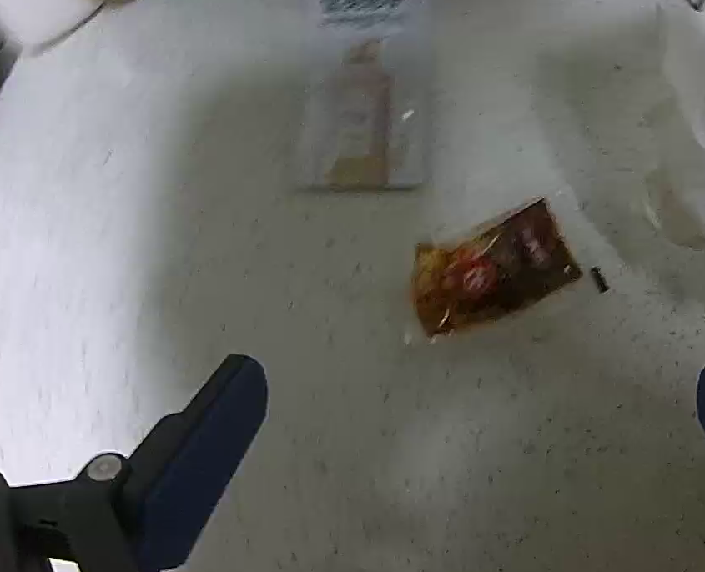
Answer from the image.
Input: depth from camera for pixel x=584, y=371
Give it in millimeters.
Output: 166
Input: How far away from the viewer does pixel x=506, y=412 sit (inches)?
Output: 6.6
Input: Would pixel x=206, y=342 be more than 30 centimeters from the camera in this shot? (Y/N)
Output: N
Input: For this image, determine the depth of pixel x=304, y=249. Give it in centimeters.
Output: 19.3
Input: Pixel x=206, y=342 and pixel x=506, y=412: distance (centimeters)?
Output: 11.1
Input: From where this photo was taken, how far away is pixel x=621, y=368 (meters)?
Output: 0.164
